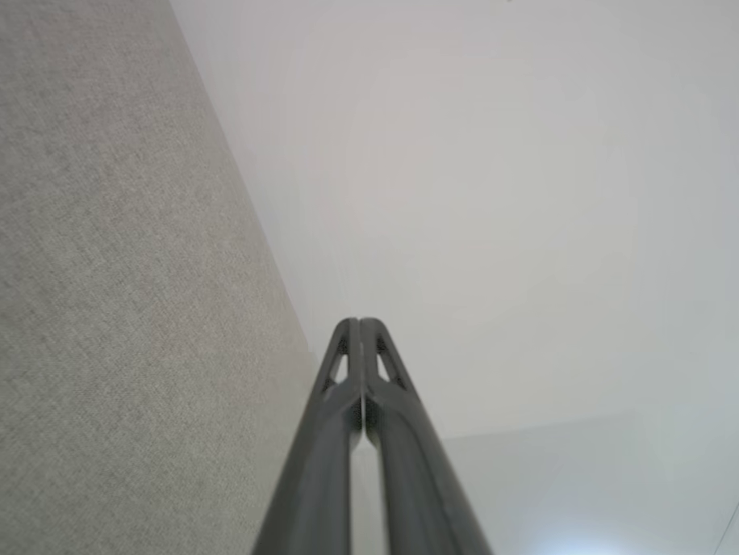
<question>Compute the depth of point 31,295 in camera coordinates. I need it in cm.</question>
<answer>About 16.0 cm.</answer>
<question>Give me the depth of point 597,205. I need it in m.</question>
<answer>It's roughly 0.564 m from the lens.</answer>
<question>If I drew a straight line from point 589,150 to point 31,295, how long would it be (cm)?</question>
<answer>That's roughly 59.1 cm.</answer>
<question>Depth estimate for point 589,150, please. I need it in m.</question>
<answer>Maybe 0.525 m.</answer>
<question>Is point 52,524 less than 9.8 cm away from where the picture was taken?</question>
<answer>nope</answer>
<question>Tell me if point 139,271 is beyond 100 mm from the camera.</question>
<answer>yep</answer>
